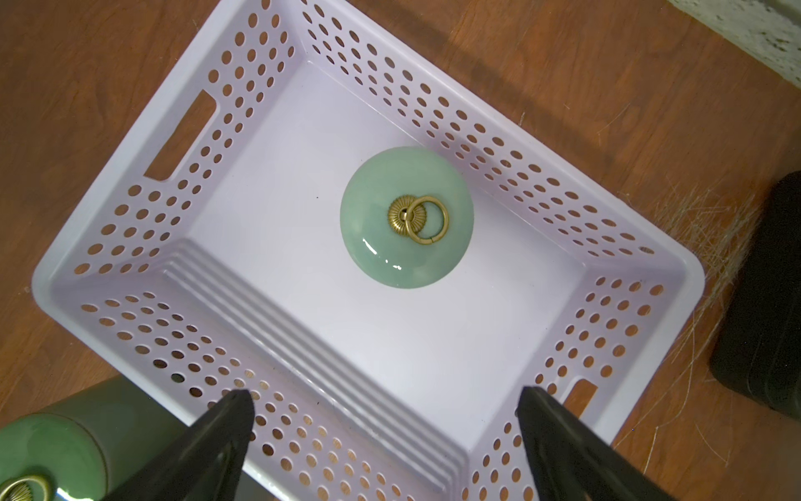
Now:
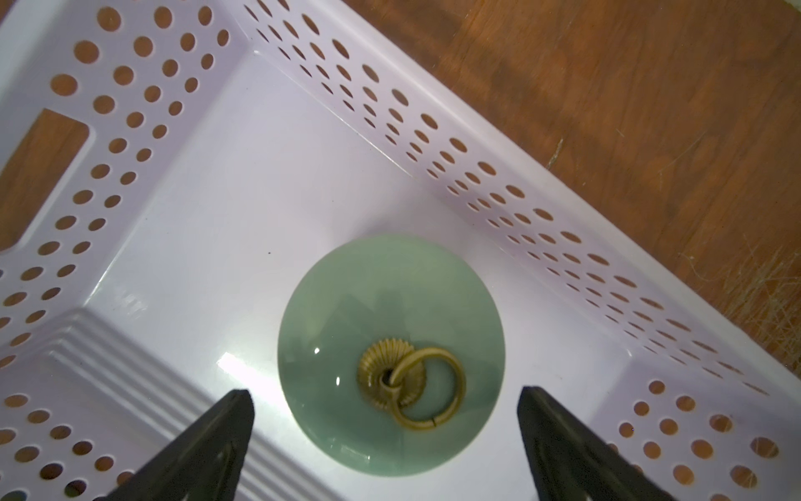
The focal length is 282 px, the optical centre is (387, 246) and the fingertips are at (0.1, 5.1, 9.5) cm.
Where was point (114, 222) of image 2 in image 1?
[215, 175]
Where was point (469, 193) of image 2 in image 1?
[455, 142]
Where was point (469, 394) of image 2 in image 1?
[452, 225]
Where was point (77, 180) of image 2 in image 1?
[205, 139]
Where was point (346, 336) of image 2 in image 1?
[380, 205]
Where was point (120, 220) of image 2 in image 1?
[218, 174]
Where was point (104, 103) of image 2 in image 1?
[227, 89]
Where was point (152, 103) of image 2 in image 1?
[249, 92]
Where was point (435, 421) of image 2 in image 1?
[433, 239]
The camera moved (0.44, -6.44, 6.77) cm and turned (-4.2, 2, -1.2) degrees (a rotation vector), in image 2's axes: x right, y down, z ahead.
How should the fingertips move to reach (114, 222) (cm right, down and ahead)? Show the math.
Match in image 1: (215, 175)
Lens distortion: small
Without the rotation = (215, 175) rotated by (4.2, -2, 1.2) degrees = (199, 147)
Disparity in x = 199 − 114 = 85 px
Pixels from centre = 199 − 387 = -188 px
Depth = (focal length × move right − pixels from centre × move ahead) ÷ disparity = (282 × 0.44 − (-188) × 6.77) ÷ 85 = (124.08 − (-1272.76)) ÷ 85 = 1396.84 ÷ 85 = 16.4 cm
Right of the camera ≈ -16.0 cm
Down from the camera ≈ -1.3 cm
Offset = (right, down, depth) − fingertips = (-16.0, -1.3, 16.4) − (0.1, 5.1, 9.5) = (-16.1, -6.4, 6.9) cm
Is that point where the fingertips would close? no
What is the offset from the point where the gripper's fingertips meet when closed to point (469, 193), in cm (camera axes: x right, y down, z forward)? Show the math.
Match in image 1: (455, 142)
Lens distortion: small, but non-square pixels can throw off triangulation
Depth by eye ≈ 14.4 cm
Right of the camera ≈ 4.2 cm
Down from the camera ≈ -2.5 cm
Offset = (right, down, depth) − fingertips = (4.2, -2.5, 14.4) − (0.1, 5.1, 9.5) = (4.1, -7.6, 4.9) cm
Is that point where the fingertips would close? no
